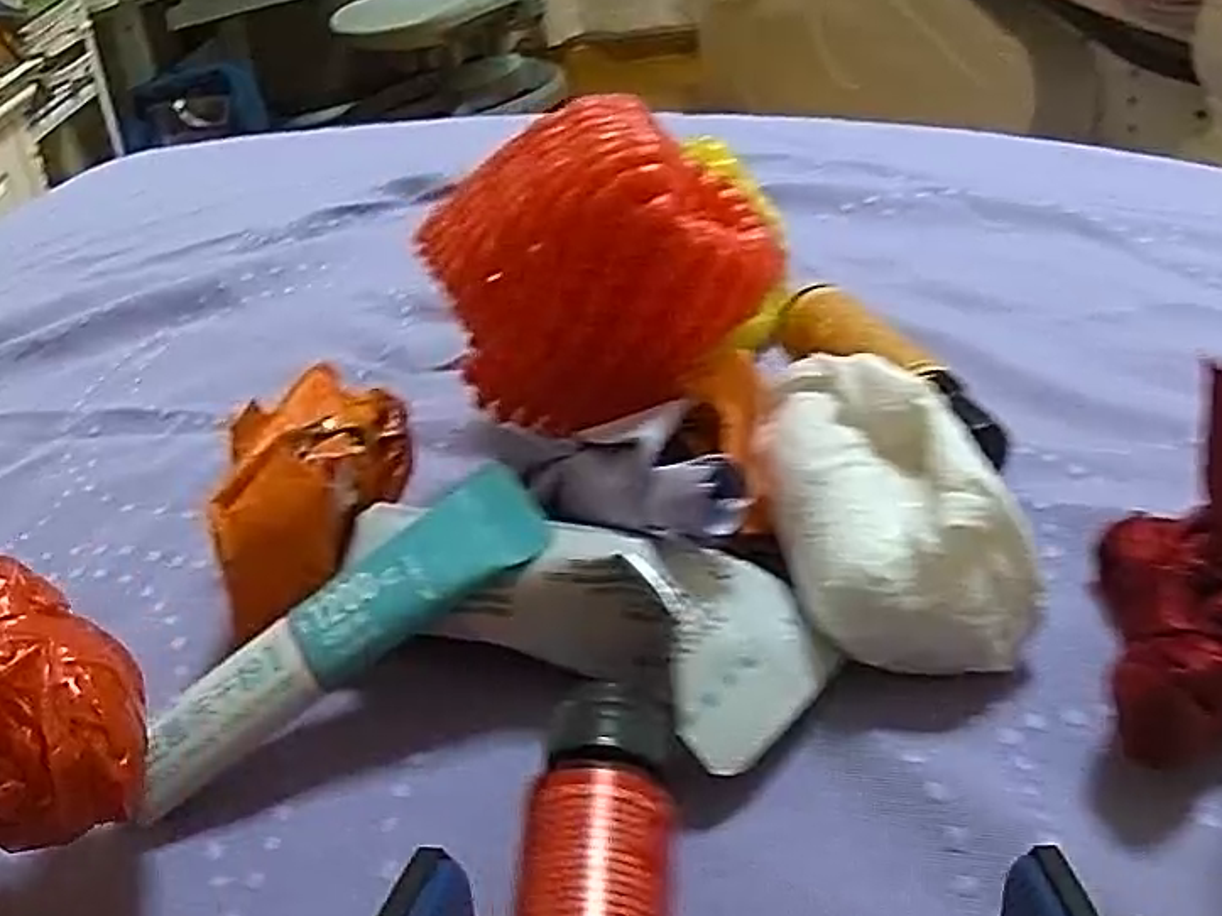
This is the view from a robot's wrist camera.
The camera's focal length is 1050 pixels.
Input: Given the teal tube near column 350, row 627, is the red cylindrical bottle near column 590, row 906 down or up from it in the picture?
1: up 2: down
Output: 2
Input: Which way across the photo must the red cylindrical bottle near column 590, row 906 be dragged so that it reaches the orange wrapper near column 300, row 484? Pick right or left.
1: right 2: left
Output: 2
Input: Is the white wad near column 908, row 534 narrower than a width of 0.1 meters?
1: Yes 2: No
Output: 1
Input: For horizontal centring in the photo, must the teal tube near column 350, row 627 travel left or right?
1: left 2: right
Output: 2
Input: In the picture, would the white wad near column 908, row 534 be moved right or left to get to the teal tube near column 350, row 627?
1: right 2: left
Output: 2
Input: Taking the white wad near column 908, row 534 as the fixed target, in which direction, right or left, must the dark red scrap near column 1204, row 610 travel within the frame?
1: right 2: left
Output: 2
